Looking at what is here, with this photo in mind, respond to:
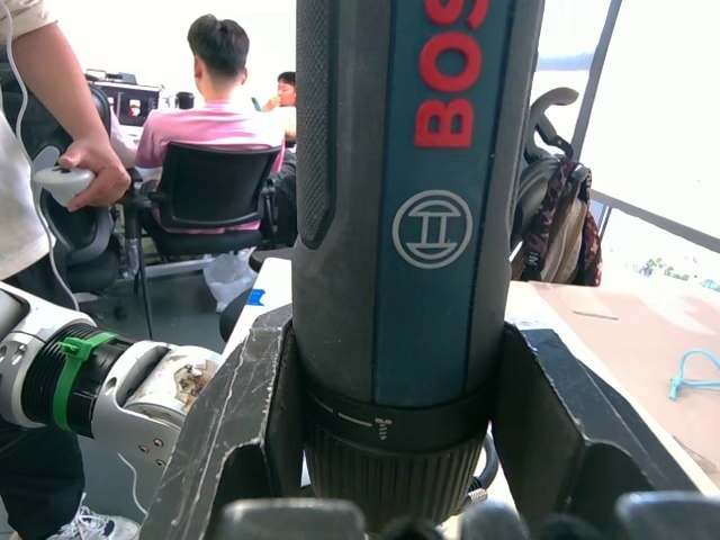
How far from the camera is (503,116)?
60mm

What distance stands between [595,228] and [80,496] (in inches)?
48.50

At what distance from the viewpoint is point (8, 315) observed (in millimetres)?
236

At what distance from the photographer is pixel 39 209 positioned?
62.4 cm

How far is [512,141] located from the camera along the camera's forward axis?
0.062 m

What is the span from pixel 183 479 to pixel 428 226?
0.047 meters

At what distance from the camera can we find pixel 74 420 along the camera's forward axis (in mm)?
222

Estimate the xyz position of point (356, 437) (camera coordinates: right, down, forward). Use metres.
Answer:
(-0.001, 0.029, 0.075)

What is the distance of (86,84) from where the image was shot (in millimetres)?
641

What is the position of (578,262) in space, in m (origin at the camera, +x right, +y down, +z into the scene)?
(0.491, -0.011, 0.982)

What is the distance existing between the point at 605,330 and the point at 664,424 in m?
0.181

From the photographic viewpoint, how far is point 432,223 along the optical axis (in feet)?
0.203

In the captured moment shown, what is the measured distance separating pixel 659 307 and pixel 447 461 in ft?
2.306

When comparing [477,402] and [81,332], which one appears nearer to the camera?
[477,402]

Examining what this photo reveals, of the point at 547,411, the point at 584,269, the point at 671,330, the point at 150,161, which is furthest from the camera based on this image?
the point at 150,161

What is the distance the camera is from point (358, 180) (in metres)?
0.063

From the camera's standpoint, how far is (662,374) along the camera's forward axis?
462 millimetres

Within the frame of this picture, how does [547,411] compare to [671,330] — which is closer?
[547,411]

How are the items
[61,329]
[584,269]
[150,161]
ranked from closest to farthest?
[61,329]
[584,269]
[150,161]

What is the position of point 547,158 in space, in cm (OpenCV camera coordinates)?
(37.8, -22.1, 88.4)

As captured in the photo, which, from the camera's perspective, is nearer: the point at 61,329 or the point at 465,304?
the point at 465,304

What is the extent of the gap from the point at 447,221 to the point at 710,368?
1.890 feet

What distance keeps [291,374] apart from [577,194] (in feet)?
3.257
